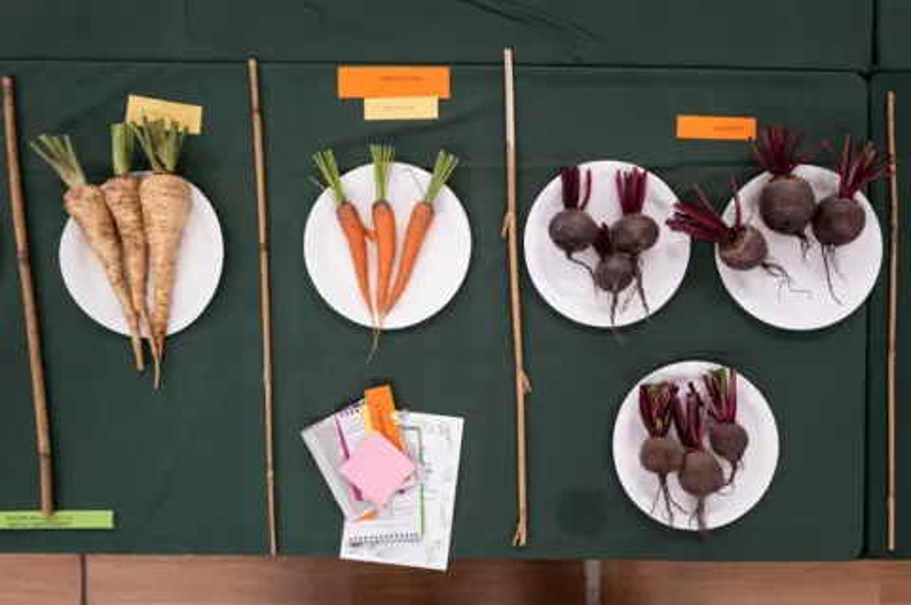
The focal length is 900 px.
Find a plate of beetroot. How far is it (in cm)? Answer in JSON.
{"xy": [695, 446], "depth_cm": 124.0}
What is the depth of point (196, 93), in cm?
127.4
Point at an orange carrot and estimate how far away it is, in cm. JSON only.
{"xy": [382, 230], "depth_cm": 124.3}
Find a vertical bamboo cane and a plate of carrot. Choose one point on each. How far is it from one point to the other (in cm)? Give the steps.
Vertical bamboo cane: pixel (515, 291), depth ≈ 126.2 cm
Plate of carrot: pixel (386, 239), depth ≈ 124.3 cm
Difference in the image plane ≈ 19.2 cm
Depth difference = 126.2 − 124.3 = 1.9 cm
Straight-line distance = √(difference in the image plane² + depth difference²) = √(19.2² + 1.9²) = 19.3 cm
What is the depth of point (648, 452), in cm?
122.7
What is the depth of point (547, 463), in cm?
127.2
